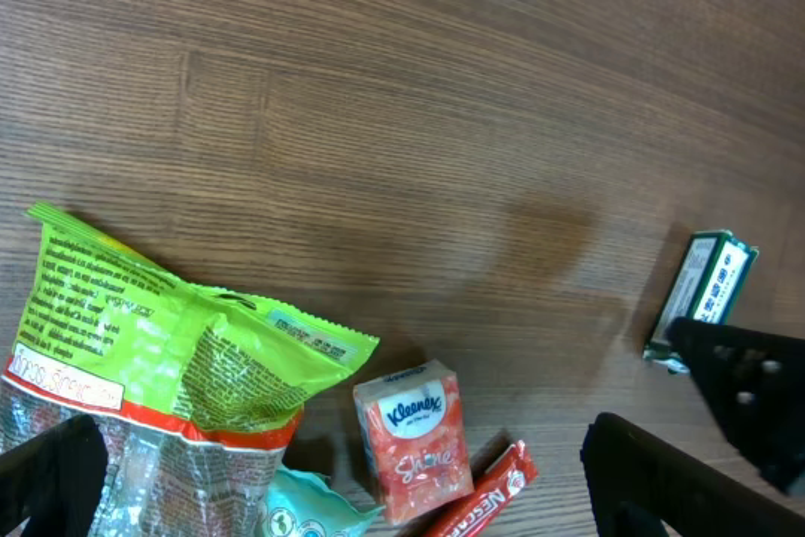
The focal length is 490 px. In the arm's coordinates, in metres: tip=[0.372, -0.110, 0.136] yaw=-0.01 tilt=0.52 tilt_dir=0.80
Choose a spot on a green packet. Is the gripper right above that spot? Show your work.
Green packet: pixel (182, 357)
Spot straight below the gripper: (245, 329)
Offset right in the picture ≈ -0.024 m
Offset up in the picture ≈ -0.008 m
Picture right, in the arm's axes = (cos(yaw), sin(yaw)) = (cos(-0.01), sin(-0.01)) = (1.000, -0.010)
Picture up, in the arm's axes = (-sin(yaw), cos(yaw)) = (0.010, 1.000)
Move = offset right · picture right + offset up · picture up = -0.024 · (1.000, -0.010) + (-0.008) · (0.010, 1.000) = (-0.024, -0.008) m
Goal = tip + move = (0.372, -0.110) + (-0.024, -0.008) = (0.348, -0.118) m
Distance to move = √((-0.024)² + (-0.008)²) = 0.025 m
Lined up (within 0.02 m)? 0.025 ≥ 0.02, so no
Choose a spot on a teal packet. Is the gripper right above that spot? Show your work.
Teal packet: pixel (304, 512)
Spot straight below the gripper: (245, 329)
Offset right in the picture ≈ 0.030 m
Offset up in the picture ≈ -0.095 m
Picture right, in the arm's axes = (cos(yaw), sin(yaw)) = (cos(-0.01), sin(-0.01)) = (1.000, -0.010)
Picture up, in the arm's axes = (-sin(yaw), cos(yaw)) = (0.010, 1.000)
Move = offset right · picture right + offset up · picture up = 0.030 · (1.000, -0.010) + (-0.095) · (0.010, 1.000) = (0.029, -0.095) m
Goal = tip + move = (0.372, -0.110) + (0.029, -0.095) = (0.401, -0.205) m
Distance to move = √(0.029² + (-0.095)²) = 0.099 m
Lined up (within 0.02 m)? 0.099 ≥ 0.02, so no
